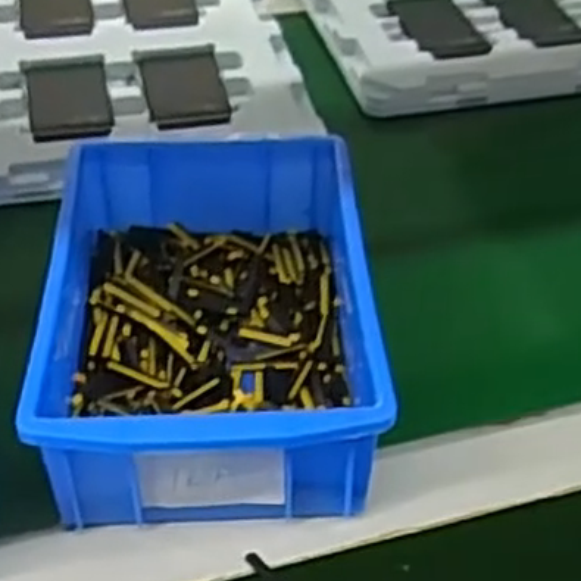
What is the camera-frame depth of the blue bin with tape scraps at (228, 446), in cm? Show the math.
Edge pixels: (206, 140), (206, 518)
True size across the line of sight ≈ 16.7 cm
Size in the image = 518 - 140 = 378 px
Focal length ≈ 1010 px
Distance = focal length × true size / size in the image = 1010 × 16.7 / 378 = 44.6 cm
